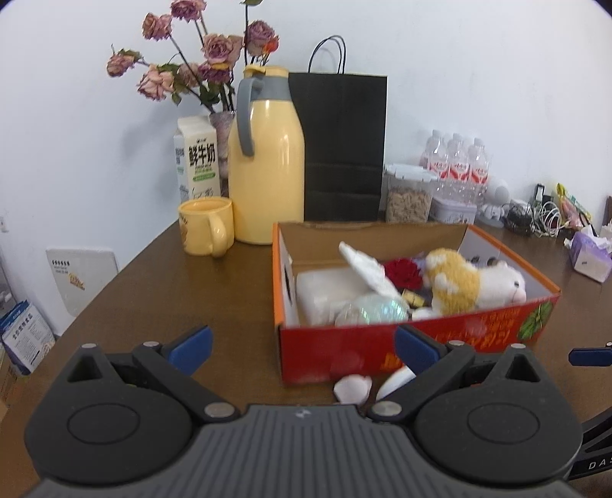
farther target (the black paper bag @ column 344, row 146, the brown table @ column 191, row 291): the black paper bag
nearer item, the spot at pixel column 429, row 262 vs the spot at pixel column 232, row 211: the spot at pixel column 429, row 262
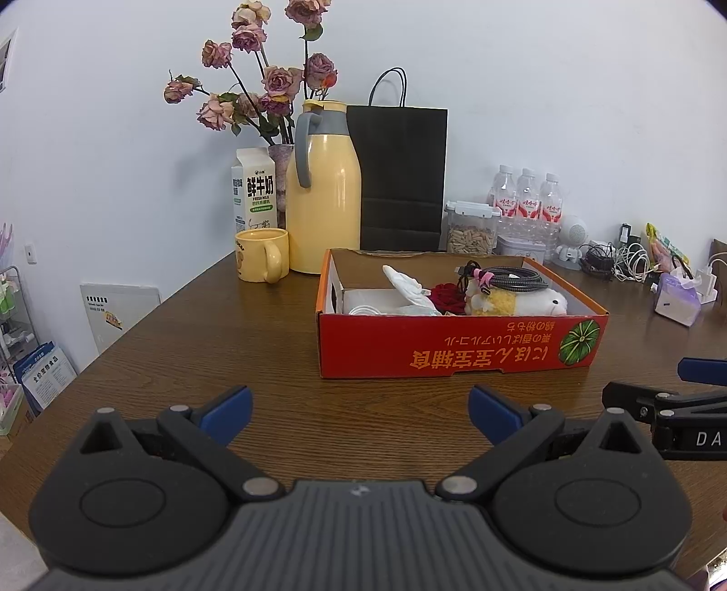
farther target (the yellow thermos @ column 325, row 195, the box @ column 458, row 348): the yellow thermos
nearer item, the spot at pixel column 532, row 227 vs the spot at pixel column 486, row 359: the spot at pixel column 486, row 359
